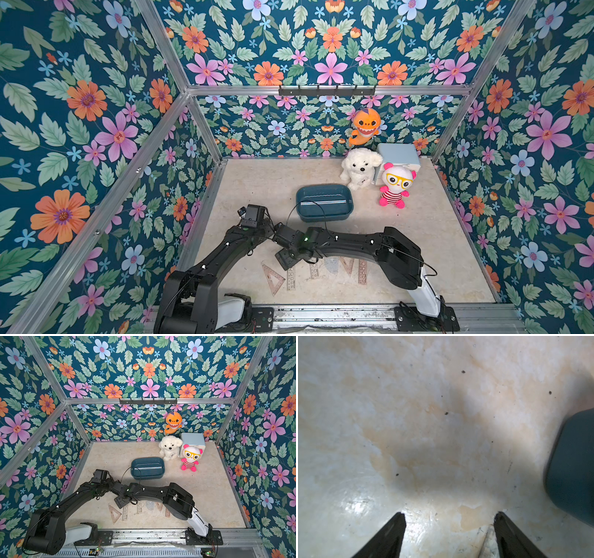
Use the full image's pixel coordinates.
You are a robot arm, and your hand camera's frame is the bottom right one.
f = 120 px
* **the box at 587,470 z-depth:** 13.7cm
* **lateral correction for the box at 587,470:** Right
* **EE-frame vertical error the box at 587,470:** 0.5cm up
